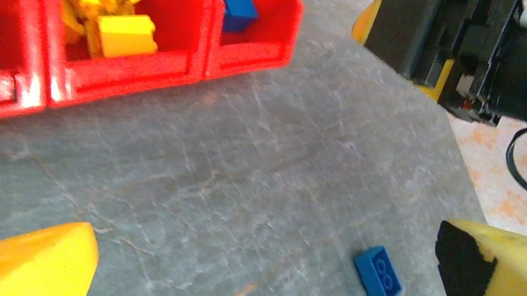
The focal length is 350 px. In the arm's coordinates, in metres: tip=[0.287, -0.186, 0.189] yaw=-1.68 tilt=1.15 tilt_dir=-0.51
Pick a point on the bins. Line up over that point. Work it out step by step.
Bins: at (246, 55)
Going straight down, the gripper lands at: (79, 284)
Error right in the picture: about 0.090 m
Error up in the picture: about 0.198 m
Picture right, in the arm's axes = (cos(yaw), sin(yaw)) = (cos(-1.68), sin(-1.68)) = (-0.109, -0.994)
Picture up, in the arm's axes = (-sin(yaw), cos(yaw)) = (0.994, -0.109)
Move = error right * picture right + error up * picture up = 0.090 * (-0.109, -0.994) + 0.198 * (0.994, -0.109) = (0.187, -0.111) m
Goal = tip + move = (0.287, -0.186) + (0.187, -0.111) = (0.474, -0.297) m
Length of the move = sqrt(0.187^2 + (-0.111)^2) = 0.217 m
Lined up to begin with (within 0.02 m)? 0.217 >= 0.02, so no
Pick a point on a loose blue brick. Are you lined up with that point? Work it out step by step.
Loose blue brick: at (378, 275)
Going straight down, the gripper lands at: (79, 284)
Error right in the picture: about 0.280 m
Error up in the picture: about 0.021 m
Picture right, in the arm's axes = (cos(yaw), sin(yaw)) = (cos(-1.68), sin(-1.68)) = (-0.109, -0.994)
Picture up, in the arm's axes = (-sin(yaw), cos(yaw)) = (0.994, -0.109)
Move = error right * picture right + error up * picture up = 0.280 * (-0.109, -0.994) + 0.021 * (0.994, -0.109) = (-0.010, -0.281) m
Goal = tip + move = (0.287, -0.186) + (-0.010, -0.281) = (0.277, -0.467) m
Length of the move = sqrt((-0.010)^2 + (-0.281)^2) = 0.281 m
Lined up (within 0.02 m)? 0.281 >= 0.02, so no
